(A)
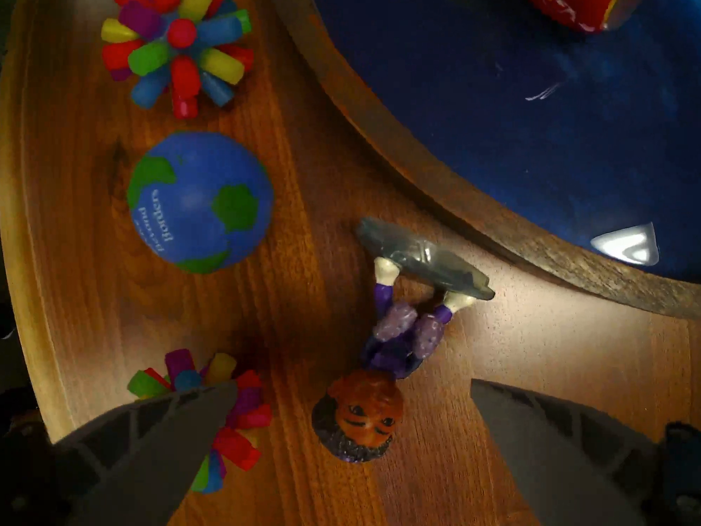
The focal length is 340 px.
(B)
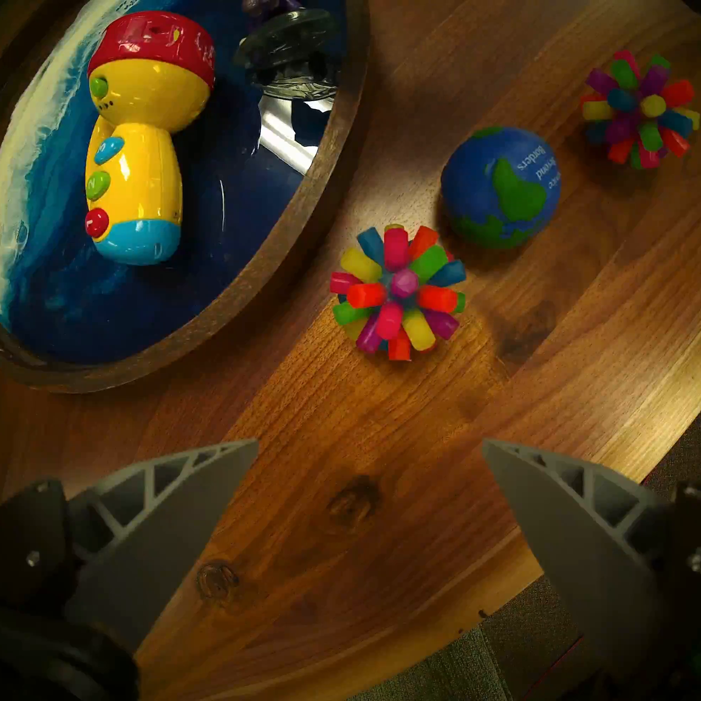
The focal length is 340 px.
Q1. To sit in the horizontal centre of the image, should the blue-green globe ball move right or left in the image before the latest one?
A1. right

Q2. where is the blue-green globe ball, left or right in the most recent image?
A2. right

